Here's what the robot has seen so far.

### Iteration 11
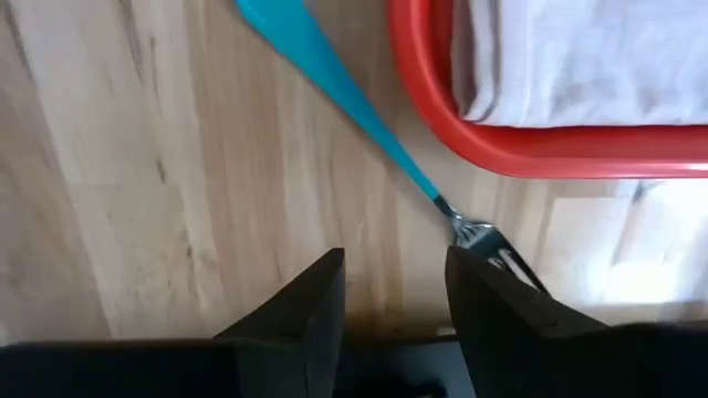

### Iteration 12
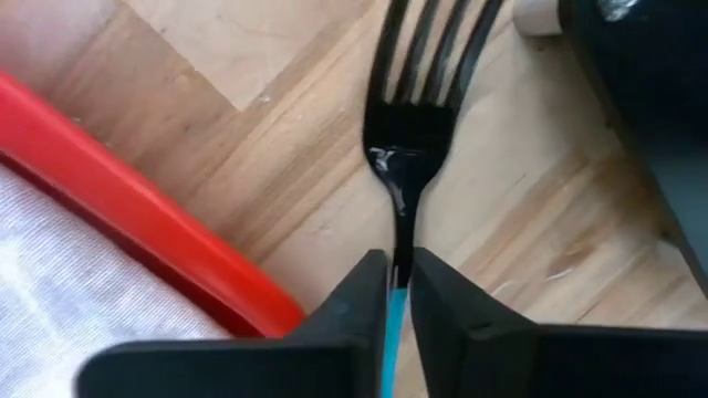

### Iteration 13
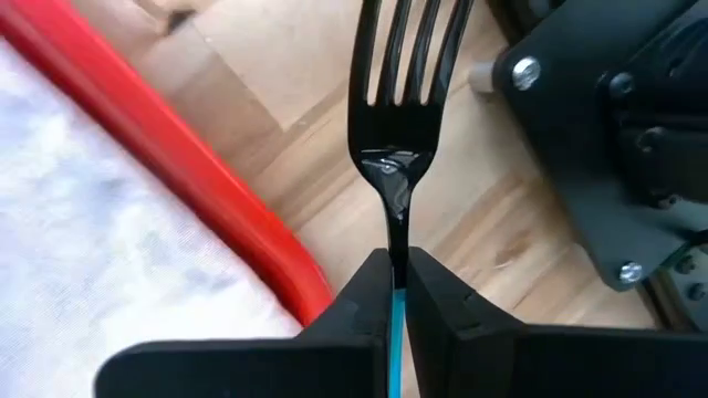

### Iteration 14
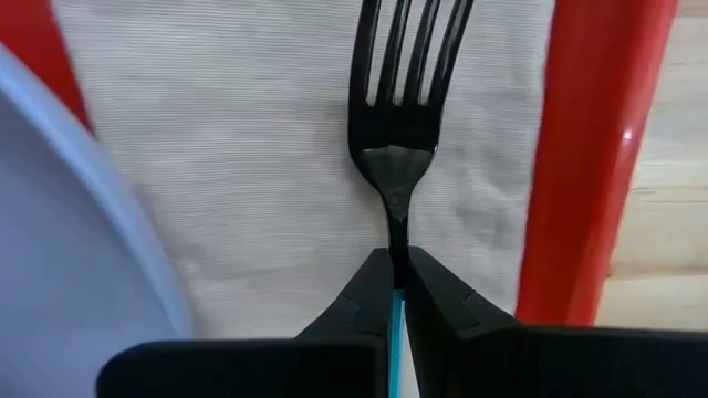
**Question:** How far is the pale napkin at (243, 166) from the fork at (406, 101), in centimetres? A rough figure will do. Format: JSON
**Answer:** {"result_cm": 5}

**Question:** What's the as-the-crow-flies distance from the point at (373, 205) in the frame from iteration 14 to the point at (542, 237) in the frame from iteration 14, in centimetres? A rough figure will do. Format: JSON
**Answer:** {"result_cm": 5}

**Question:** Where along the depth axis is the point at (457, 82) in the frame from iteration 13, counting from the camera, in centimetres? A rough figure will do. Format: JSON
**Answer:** {"result_cm": 14}

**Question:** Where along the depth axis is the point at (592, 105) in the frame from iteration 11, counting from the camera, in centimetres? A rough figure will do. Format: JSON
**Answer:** {"result_cm": 15}

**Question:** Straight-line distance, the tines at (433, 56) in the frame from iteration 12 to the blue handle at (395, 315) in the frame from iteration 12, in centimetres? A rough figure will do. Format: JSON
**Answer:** {"result_cm": 8}

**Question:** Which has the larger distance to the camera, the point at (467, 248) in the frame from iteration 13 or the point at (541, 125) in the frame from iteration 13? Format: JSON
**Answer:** {"result": "point at (467, 248) in the frame from iteration 13"}

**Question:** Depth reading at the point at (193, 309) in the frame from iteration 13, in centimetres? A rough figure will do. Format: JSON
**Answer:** {"result_cm": 13}

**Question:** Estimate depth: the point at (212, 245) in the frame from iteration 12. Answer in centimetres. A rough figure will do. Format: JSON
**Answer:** {"result_cm": 7}

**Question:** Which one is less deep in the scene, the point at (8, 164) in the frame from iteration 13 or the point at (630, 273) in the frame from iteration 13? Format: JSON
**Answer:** {"result": "point at (8, 164) in the frame from iteration 13"}

